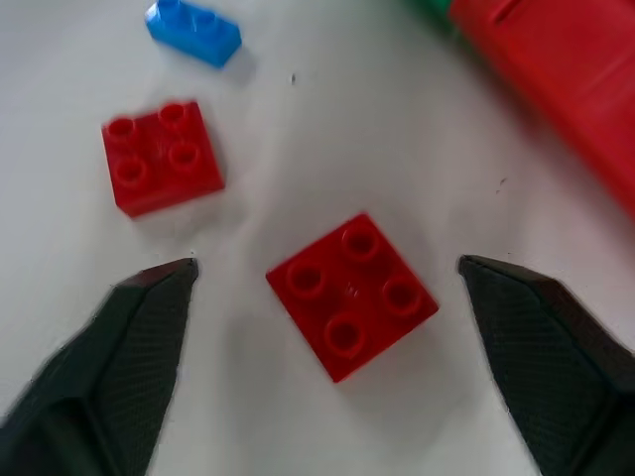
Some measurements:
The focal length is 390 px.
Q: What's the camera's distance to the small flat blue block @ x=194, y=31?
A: Along the camera's viewing axis, the small flat blue block @ x=194, y=31 is 156 mm out.
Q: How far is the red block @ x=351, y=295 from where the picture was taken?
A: The red block @ x=351, y=295 lies at roughly 105 mm from the camera.
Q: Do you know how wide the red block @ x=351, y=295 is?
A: In reality, the red block @ x=351, y=295 is 34 mm wide.
